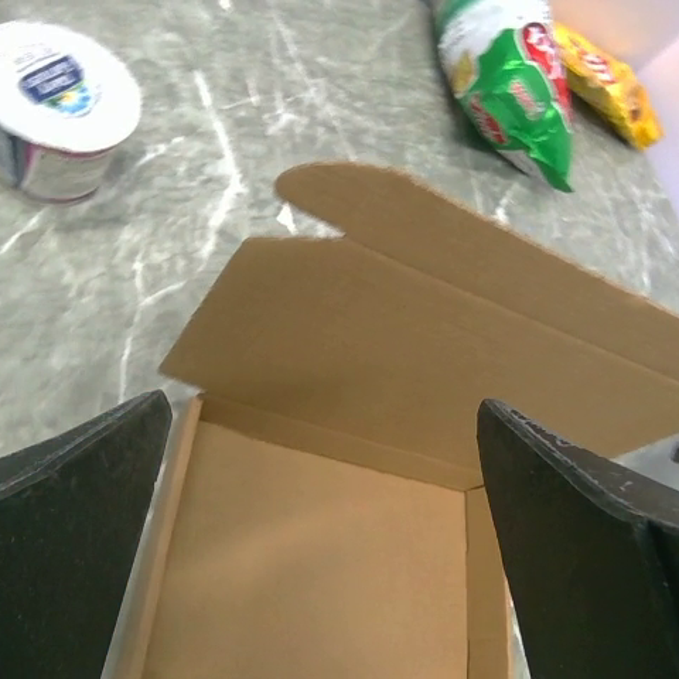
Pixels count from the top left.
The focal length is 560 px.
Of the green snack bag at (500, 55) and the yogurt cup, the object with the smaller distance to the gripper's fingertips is the yogurt cup.
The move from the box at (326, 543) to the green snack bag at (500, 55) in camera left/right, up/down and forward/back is 14.0 centimeters to the right, 34.9 centimeters up and 14.9 centimeters forward.
